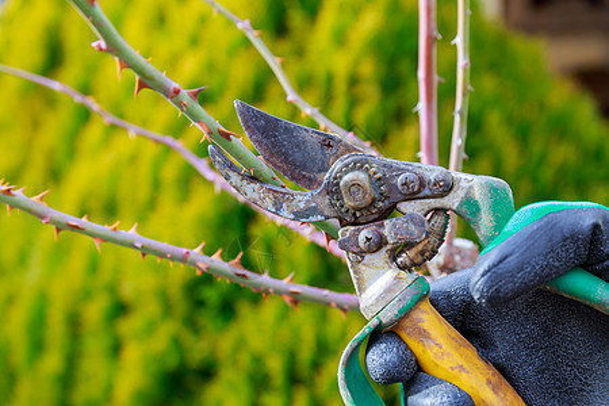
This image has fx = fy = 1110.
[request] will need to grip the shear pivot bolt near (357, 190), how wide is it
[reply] Roughly 0.014 m
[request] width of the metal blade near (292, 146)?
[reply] Roughly 0.020 m
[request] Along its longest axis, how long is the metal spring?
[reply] Roughly 0.027 m
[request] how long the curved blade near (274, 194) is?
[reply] Roughly 0.056 m
